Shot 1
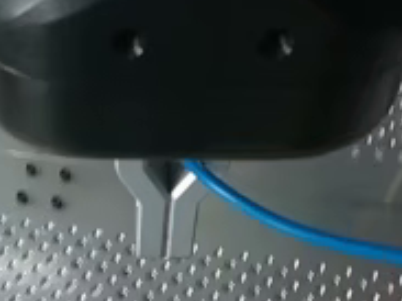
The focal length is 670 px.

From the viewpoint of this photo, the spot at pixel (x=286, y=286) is 52.1 cm away.
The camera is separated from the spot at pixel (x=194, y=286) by 51.3 cm.
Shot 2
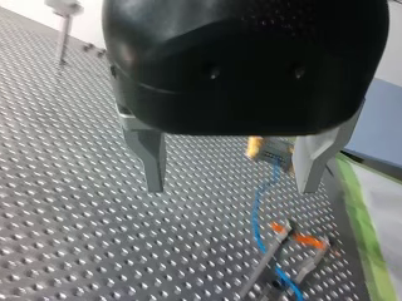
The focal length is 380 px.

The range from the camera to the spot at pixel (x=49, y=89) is 59.6 cm.
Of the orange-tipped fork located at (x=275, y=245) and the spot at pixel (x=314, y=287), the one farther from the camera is the spot at pixel (x=314, y=287).
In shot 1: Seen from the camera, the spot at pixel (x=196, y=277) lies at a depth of 51.7 cm.
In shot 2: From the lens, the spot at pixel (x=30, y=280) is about 31.0 cm away.
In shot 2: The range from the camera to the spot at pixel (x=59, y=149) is 47.6 cm.
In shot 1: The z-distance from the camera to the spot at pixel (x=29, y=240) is 52.4 cm.
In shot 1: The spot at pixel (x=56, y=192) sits 55.5 cm from the camera.
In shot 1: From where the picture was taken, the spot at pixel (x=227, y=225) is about 55.1 cm away.
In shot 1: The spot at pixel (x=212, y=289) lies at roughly 51.3 cm from the camera.
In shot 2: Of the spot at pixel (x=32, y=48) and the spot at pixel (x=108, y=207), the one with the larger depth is the spot at pixel (x=32, y=48).
